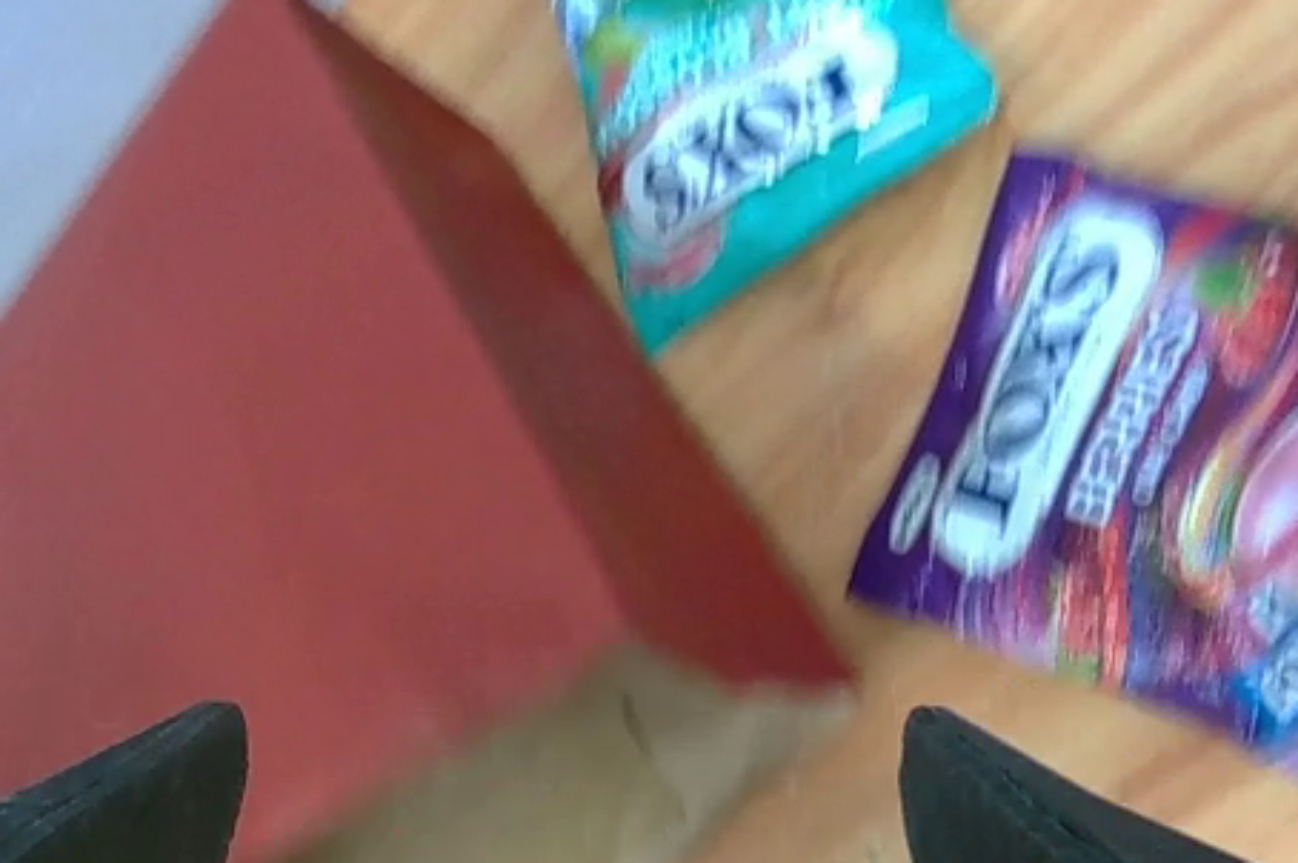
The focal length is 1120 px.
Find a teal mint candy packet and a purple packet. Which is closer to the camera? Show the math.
Teal mint candy packet: pixel (759, 98), depth ≈ 34.0 cm
Purple packet: pixel (1216, 475), depth ≈ 25.9 cm
Depths: 25.9 < 34.0
Answer: purple packet
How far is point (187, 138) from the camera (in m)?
0.33
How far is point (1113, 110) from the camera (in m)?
0.31
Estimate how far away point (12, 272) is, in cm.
50.7
